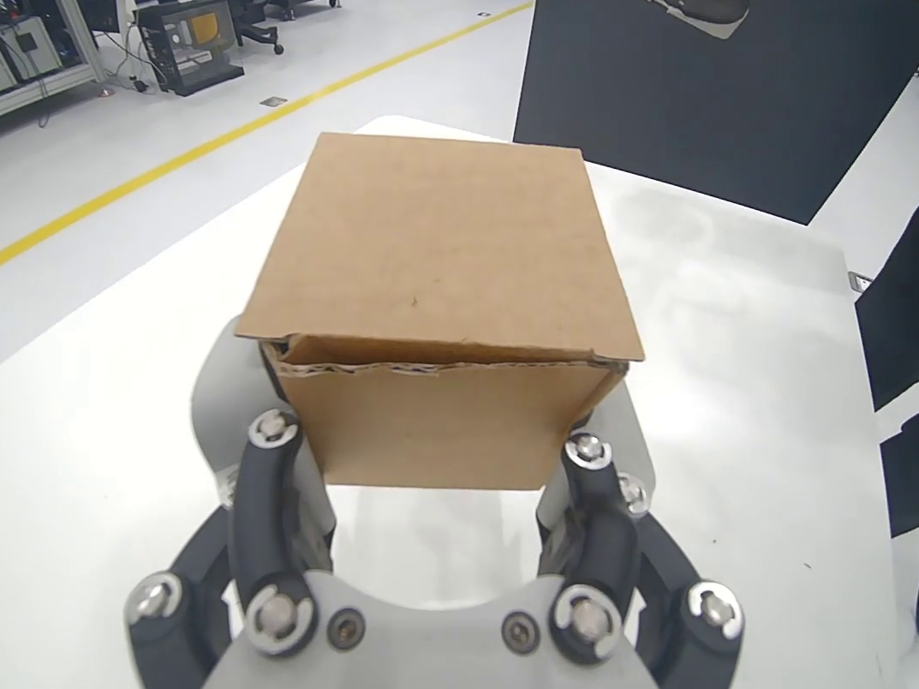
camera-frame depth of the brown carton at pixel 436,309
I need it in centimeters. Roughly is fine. 9 centimeters
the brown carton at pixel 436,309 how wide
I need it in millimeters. 83 millimeters
